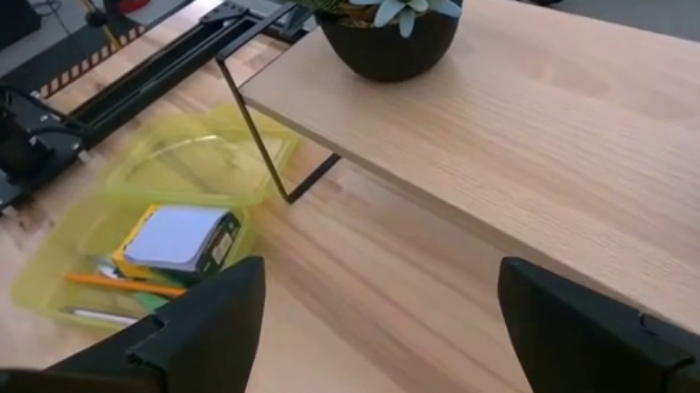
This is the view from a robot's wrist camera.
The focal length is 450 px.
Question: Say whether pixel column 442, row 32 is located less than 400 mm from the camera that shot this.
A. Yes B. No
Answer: A

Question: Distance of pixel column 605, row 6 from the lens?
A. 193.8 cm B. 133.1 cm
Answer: A

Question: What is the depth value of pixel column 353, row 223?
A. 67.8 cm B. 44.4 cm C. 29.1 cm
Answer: B

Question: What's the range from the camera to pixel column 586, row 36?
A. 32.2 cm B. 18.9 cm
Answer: A

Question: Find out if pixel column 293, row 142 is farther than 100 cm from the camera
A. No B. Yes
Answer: A

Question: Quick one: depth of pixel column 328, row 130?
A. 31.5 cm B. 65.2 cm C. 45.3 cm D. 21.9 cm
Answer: A

